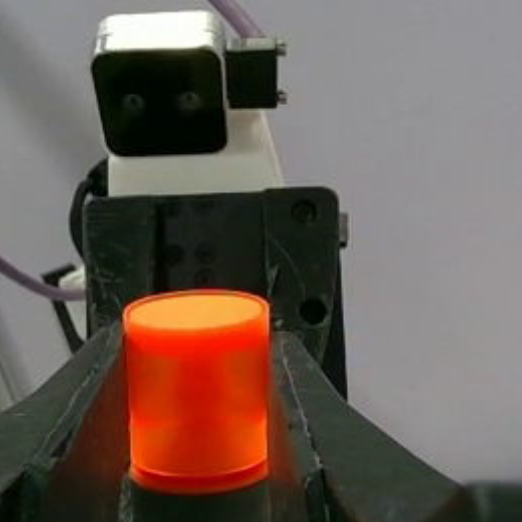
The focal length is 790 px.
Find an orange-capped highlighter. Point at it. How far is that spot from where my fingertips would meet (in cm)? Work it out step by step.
Where the fingertips would meet: at (197, 350), depth ≈ 14.9 cm
Orange-capped highlighter: at (195, 344), depth ≈ 13.1 cm
Ahead = object depth − fingertip depth = 13.1 − 14.9 = -1.8 cm
Right of the fingertips ≈ 0.0 cm
Down from the fingertips ≈ -0.3 cm
Total distance = √(ahead² + right² + down²) = √((-1.8)² + 0.0² + (-0.3)²) = 1.8 cm
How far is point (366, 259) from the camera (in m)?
0.759
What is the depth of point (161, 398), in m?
0.135
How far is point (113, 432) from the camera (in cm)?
11.8
